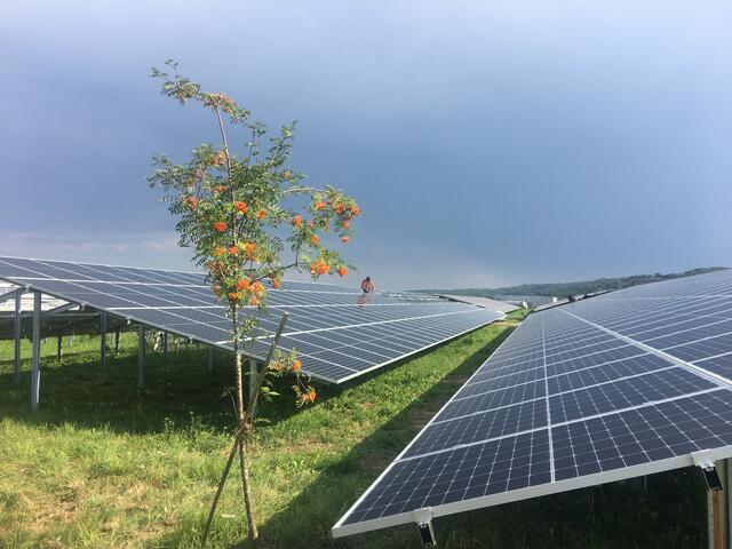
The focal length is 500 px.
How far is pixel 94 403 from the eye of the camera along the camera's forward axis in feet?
42.7

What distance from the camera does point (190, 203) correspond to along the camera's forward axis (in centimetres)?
560

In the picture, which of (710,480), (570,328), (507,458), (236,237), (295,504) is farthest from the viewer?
(570,328)

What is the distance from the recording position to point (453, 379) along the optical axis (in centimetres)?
1700

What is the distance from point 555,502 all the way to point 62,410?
36.4 feet

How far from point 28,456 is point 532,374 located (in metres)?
8.67

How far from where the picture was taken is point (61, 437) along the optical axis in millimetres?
9586

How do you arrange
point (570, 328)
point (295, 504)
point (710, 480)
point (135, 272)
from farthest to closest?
point (135, 272) > point (570, 328) > point (295, 504) > point (710, 480)

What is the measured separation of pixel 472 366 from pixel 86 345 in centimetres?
2824

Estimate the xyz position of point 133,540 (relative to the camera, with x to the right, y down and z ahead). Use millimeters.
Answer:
(-2784, 3181, 5984)

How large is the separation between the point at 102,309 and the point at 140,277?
879cm

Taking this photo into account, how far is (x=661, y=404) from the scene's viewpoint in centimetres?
457

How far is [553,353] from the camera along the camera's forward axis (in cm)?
995

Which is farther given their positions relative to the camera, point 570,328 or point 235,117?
point 570,328

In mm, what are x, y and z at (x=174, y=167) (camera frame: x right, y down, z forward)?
(-2190, -1223, 5719)

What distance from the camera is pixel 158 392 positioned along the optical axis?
14.6 meters

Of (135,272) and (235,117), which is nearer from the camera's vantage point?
(235,117)

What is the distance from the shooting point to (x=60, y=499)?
7.16m

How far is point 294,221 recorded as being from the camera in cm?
584

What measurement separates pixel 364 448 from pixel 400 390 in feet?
17.2

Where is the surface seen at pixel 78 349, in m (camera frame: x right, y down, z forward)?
(-18.71, 4.87, 32.53)

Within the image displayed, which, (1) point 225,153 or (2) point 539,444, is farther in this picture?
(1) point 225,153

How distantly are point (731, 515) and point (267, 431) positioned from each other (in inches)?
340
